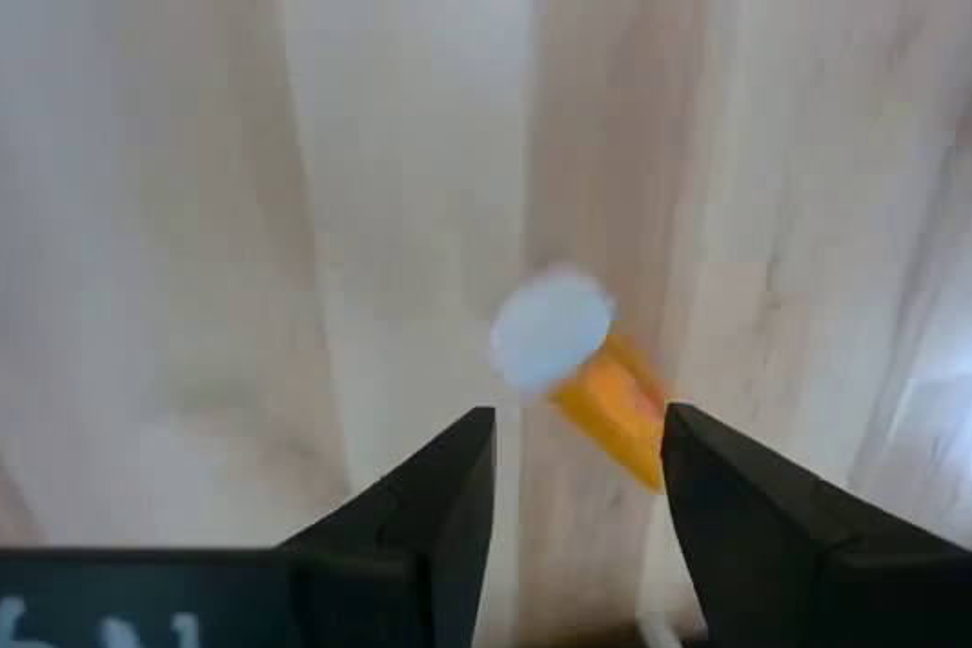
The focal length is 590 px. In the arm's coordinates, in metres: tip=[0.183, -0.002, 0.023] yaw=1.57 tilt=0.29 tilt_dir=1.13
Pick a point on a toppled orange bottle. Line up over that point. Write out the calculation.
Toppled orange bottle: at (607, 405)
Where the gripper would land: (536, 350)
Error right in the image ≈ 0.017 m
Error up in the image ≈ -0.015 m
Image right, in the arm's axes = (cos(yaw), sin(yaw)) = (cos(1.57), sin(1.57)) = (0.001, 1.000)
Image up, in the arm's axes = (-sin(yaw), cos(yaw)) = (-1.000, 0.001)
Move = error right × image right + error up × image up = 0.017 × (0.001, 1.000) + (-0.015) × (-1.000, 0.001) = (0.015, 0.017) m
Goal = tip + move = (0.183, -0.002) + (0.015, 0.017) = (0.198, 0.015) m
Distance to move = √(0.015² + 0.017²) = 0.023 m
Lined up before the move (within 0.02 m)? 0.023 ≥ 0.02, so no
